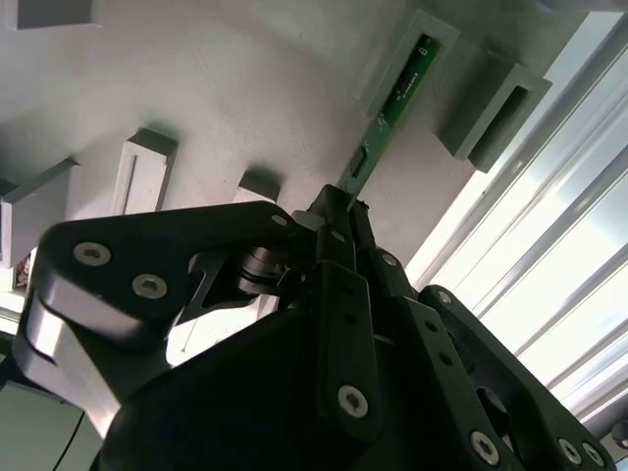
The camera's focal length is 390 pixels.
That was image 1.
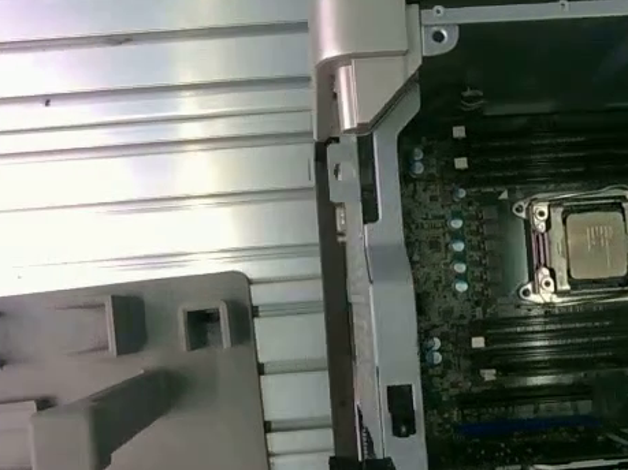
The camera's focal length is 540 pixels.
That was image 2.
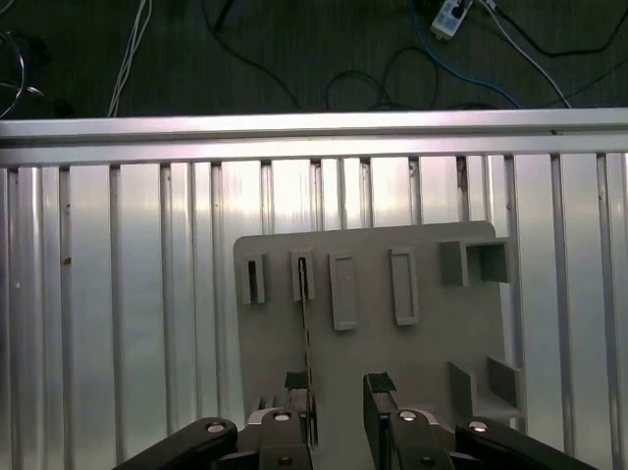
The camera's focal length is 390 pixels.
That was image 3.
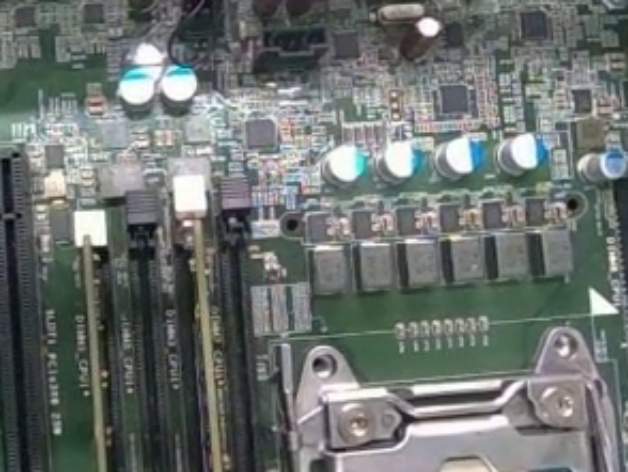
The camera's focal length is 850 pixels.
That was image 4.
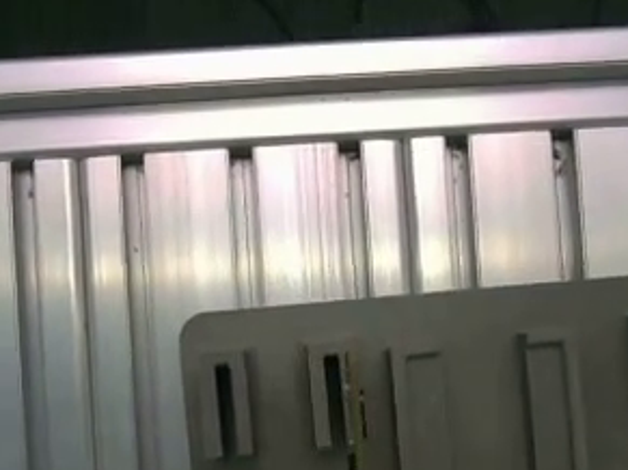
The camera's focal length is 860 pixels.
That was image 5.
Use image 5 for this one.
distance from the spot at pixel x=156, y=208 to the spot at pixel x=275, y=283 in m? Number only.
0.052
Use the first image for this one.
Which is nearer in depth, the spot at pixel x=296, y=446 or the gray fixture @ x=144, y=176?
spot at pixel x=296, y=446
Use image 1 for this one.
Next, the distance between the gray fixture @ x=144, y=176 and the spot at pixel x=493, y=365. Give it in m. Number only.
0.145
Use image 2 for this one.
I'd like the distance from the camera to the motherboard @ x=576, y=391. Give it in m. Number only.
0.346
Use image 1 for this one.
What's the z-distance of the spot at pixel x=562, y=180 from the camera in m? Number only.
0.174
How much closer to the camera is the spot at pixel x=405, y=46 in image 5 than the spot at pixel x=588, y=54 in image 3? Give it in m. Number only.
0.870
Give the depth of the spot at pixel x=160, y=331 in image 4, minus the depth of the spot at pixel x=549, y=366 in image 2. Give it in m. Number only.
-0.161
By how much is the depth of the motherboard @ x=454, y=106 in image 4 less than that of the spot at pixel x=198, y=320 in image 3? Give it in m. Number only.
0.102
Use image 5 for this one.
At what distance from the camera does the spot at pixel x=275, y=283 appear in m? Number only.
0.312
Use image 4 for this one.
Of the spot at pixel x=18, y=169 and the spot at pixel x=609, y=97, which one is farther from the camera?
spot at pixel x=609, y=97
